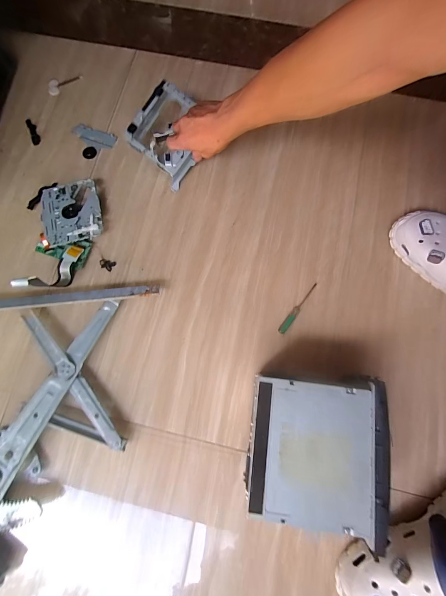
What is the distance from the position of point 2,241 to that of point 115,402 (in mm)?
408

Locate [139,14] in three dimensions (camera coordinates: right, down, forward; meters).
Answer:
(-0.207, -0.698, 0.650)

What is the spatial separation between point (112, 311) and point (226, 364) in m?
0.236

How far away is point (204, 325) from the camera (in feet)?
1.641

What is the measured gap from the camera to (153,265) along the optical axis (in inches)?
20.75

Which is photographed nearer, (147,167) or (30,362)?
(30,362)

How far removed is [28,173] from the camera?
57.7cm

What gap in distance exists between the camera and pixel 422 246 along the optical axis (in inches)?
18.48

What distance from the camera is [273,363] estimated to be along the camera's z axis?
0.484 meters

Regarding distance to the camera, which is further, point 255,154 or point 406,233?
point 255,154

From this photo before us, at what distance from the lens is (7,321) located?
1.628 feet

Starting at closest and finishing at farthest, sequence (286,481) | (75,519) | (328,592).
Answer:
(286,481)
(328,592)
(75,519)

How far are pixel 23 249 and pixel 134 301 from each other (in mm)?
263

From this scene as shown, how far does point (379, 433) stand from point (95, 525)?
2.257 ft

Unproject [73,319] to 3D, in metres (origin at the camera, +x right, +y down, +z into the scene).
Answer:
(-0.294, 0.043, 0.516)

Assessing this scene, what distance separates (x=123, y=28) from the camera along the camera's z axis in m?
0.628

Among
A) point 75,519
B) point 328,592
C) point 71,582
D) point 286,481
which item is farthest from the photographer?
point 75,519

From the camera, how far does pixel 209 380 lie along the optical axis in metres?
0.487

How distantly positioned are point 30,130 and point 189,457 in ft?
2.509

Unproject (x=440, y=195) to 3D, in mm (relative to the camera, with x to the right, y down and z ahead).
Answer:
(453, -213, 548)

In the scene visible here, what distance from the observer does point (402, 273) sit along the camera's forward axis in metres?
0.518

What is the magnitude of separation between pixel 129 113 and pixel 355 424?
738 millimetres

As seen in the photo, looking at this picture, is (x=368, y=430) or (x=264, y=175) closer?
(x=368, y=430)
